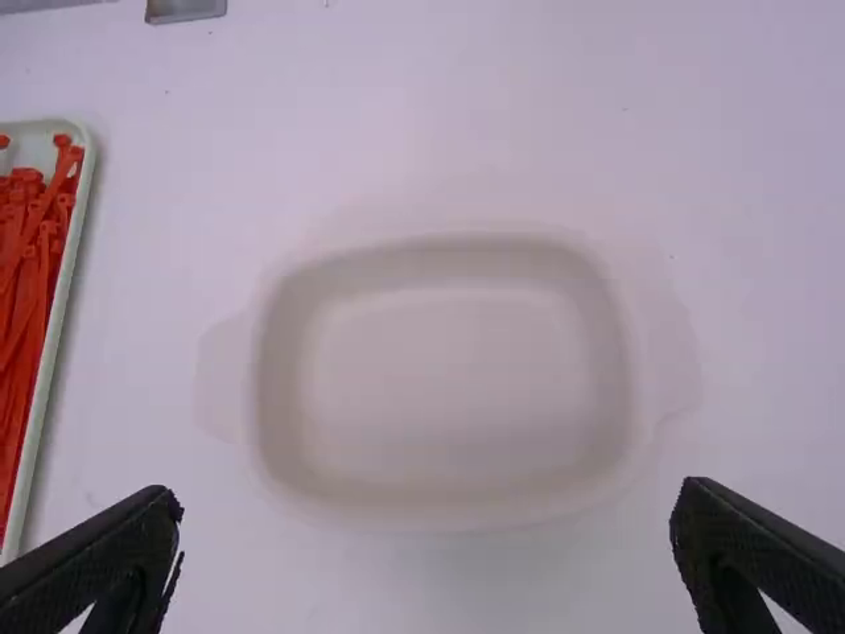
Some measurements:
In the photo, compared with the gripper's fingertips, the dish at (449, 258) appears higher.
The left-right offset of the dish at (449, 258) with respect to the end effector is 0.5 in to the right.
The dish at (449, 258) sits 11.0 in from the camera.
